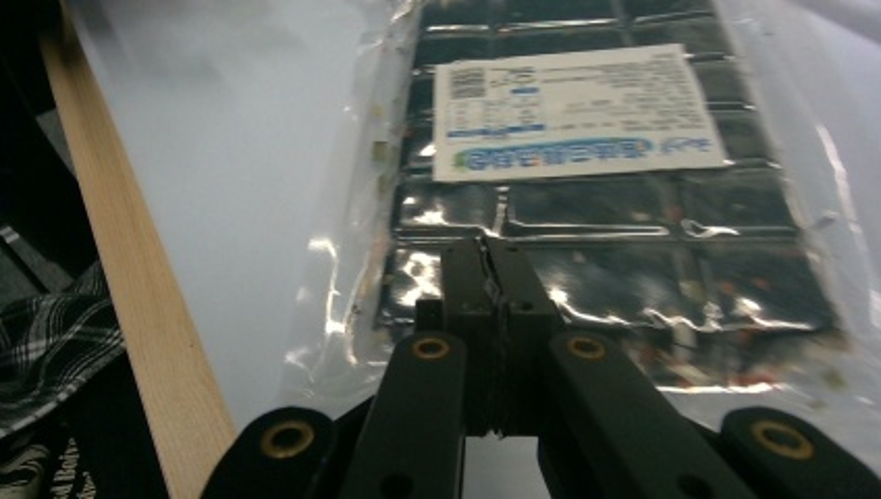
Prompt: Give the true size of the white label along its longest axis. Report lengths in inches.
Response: The maximum extent of the white label is roughly 3.7 in.

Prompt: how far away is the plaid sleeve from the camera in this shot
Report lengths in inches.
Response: Measured from the camera, the plaid sleeve is 10.1 in away.

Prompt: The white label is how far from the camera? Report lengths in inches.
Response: The white label is at a depth of 6.1 in.

